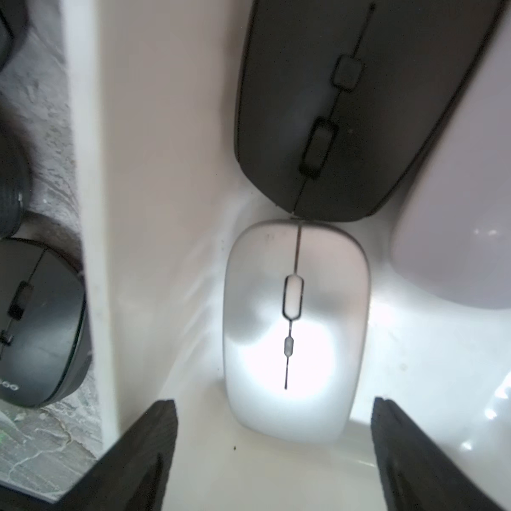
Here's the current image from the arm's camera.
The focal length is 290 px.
range to the black mouse at pixel <27, 343> from gripper tips (meters): 0.121
the white mouse at pixel <297, 279> L-R distance from jaws (meters; count left as positive): -0.006
gripper line to the white mouse at pixel <297, 279>, vertical (wrist cam) (meters; count down as positive): -0.034
fingers to the white mouse at pixel <297, 279> forward along the gripper's pointing direction (meters): 0.024
